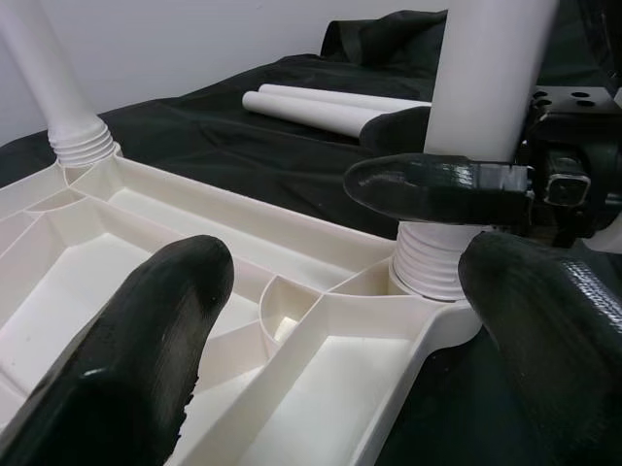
dist the surface at 274,125 to the surface at 467,291:
37.9 centimeters
d_depth(the surface at 274,125, the surface at 521,353):
36.6 centimeters
camera distance the surface at 65,231 minus the surface at 467,291:
16.5 centimeters
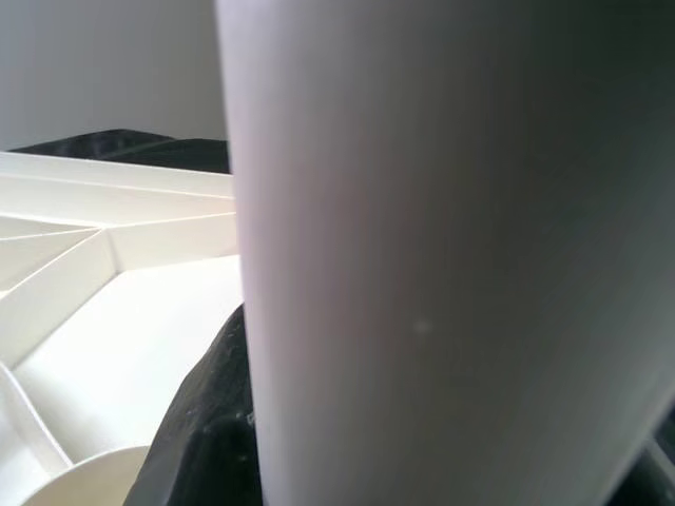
dist the surface at 434,37 to the surface at 508,464:
6.2 centimeters
